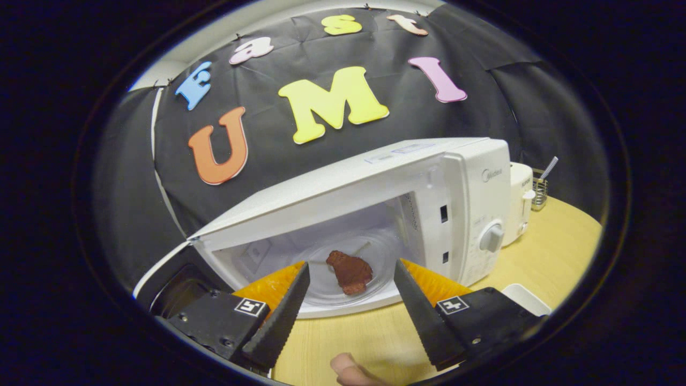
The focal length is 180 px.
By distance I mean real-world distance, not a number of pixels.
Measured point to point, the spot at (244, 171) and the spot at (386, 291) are 63.2 centimetres apart.
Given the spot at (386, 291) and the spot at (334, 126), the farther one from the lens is the spot at (334, 126).
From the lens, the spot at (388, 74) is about 50.8 centimetres away.
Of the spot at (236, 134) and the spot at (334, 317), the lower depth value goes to the spot at (334, 317).
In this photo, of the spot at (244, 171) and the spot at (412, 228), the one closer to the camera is the spot at (412, 228).
